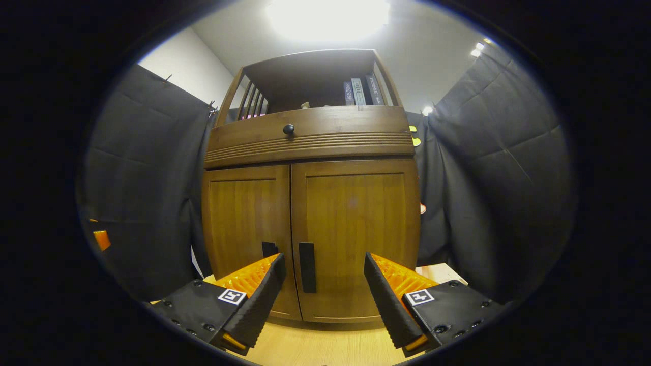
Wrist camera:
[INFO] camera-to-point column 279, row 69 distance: 54.3 centimetres
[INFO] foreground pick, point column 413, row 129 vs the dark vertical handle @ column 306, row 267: the dark vertical handle @ column 306, row 267
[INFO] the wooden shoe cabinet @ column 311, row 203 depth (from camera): 33.6 centimetres
